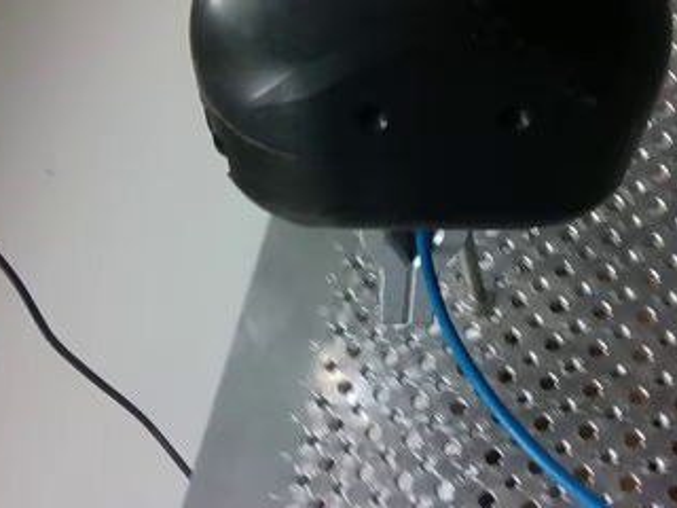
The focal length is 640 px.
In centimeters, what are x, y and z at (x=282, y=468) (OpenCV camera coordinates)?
(-2.9, 11.1, 33.0)

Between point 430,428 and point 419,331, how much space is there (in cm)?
5.0

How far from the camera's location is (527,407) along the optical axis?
306 millimetres

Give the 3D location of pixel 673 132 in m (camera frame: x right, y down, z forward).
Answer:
(0.179, -0.065, 0.341)

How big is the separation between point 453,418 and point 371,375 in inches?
1.93

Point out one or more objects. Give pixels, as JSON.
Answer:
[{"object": "blue cable", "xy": [474, 371]}]

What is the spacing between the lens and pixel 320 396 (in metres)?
0.339

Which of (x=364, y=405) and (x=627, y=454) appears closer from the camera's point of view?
(x=627, y=454)

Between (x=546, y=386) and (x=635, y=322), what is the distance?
0.172 feet

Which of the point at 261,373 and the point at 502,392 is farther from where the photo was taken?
the point at 261,373

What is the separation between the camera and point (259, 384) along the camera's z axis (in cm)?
35.2

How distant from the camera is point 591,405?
0.298m

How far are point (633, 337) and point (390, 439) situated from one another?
128 millimetres

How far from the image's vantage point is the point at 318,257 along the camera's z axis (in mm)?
373

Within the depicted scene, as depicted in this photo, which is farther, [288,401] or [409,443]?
[288,401]

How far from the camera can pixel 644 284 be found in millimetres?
314

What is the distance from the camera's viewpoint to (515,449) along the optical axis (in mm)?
300

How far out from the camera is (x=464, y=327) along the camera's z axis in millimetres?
331
